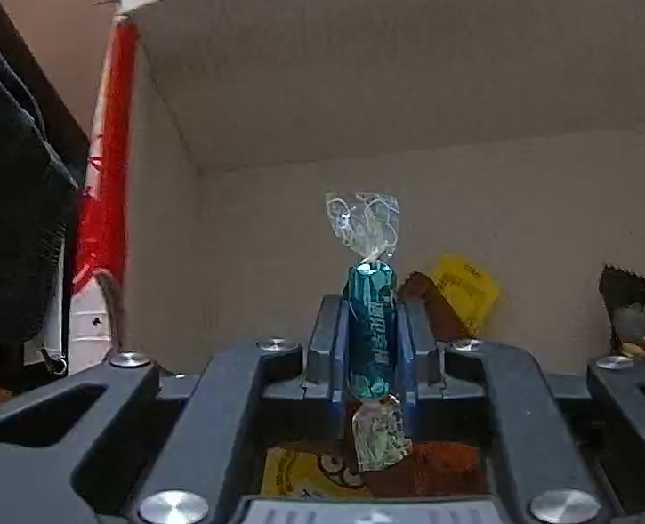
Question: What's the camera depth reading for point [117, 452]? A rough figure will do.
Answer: 8 cm.

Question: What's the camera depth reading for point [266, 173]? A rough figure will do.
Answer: 28 cm.

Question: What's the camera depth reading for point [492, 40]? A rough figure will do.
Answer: 22 cm.

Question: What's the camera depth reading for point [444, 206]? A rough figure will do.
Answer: 27 cm.

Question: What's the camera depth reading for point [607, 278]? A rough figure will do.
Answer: 24 cm.

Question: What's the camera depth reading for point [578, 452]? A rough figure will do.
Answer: 7 cm.

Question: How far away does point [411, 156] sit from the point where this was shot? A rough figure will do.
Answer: Around 28 cm.

